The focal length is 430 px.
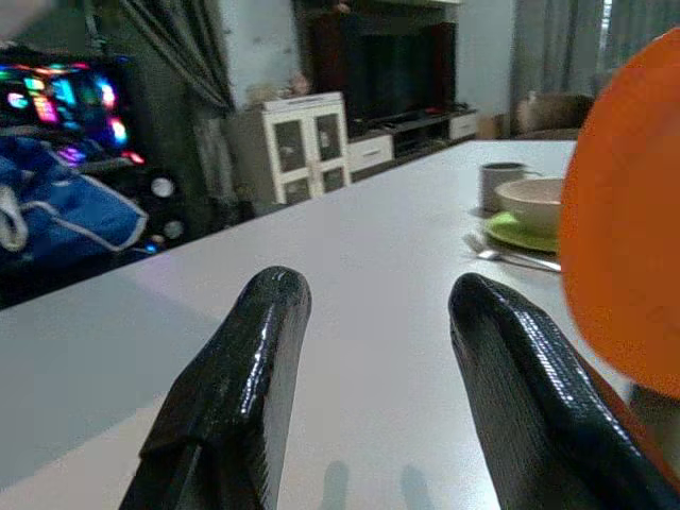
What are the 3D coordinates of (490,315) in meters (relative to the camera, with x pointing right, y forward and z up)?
(0.028, 0.080, -0.011)

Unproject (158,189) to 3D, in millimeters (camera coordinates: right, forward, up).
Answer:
(-448, 1051, 161)

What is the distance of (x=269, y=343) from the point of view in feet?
0.228

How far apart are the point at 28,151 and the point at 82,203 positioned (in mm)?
116

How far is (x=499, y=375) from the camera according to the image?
2.92 inches

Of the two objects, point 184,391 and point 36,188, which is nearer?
point 184,391

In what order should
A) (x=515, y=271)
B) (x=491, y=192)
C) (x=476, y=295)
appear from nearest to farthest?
(x=476, y=295), (x=515, y=271), (x=491, y=192)

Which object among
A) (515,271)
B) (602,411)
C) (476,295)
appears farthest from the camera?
(515,271)

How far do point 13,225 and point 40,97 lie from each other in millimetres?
591

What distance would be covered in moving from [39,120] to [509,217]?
114.2cm

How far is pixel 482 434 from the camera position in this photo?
0.279 feet

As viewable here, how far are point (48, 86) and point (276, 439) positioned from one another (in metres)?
1.333

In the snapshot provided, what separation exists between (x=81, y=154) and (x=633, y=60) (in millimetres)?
1220

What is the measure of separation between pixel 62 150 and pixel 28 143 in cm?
40.4

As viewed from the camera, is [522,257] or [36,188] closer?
[522,257]

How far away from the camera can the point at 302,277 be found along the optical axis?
98 mm

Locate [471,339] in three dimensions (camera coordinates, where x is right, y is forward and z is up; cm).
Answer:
(2.7, 9.0, -1.8)

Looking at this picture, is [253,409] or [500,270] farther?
[500,270]

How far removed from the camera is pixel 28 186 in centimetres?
73.3

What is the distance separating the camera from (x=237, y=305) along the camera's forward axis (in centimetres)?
8.1

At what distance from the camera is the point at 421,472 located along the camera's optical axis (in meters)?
0.265

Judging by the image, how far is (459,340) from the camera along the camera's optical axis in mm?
99

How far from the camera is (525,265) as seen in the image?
1.753ft
